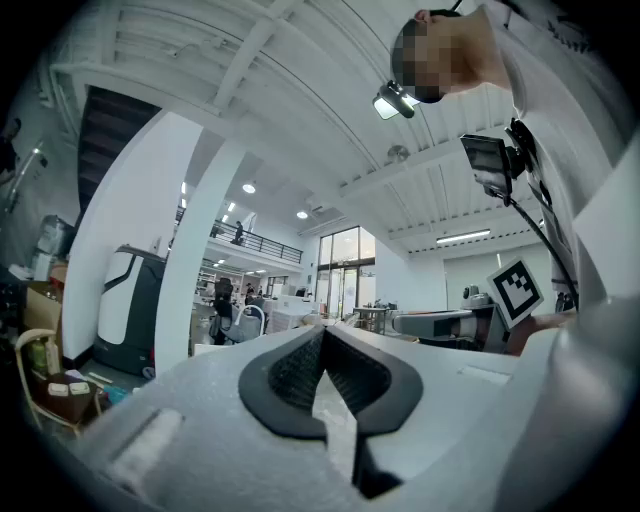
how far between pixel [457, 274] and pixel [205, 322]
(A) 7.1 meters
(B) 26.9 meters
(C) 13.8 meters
(A) 7.1 meters
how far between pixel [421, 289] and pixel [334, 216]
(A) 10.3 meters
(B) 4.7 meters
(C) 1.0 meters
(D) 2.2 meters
(B) 4.7 meters
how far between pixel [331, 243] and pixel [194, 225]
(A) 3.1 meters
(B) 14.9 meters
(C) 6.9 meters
(C) 6.9 meters
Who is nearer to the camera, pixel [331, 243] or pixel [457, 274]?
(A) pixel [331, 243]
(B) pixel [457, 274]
(B) pixel [457, 274]
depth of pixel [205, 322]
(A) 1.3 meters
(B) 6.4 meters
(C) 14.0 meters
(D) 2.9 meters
(D) 2.9 meters
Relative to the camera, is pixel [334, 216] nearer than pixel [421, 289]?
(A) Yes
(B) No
(B) No
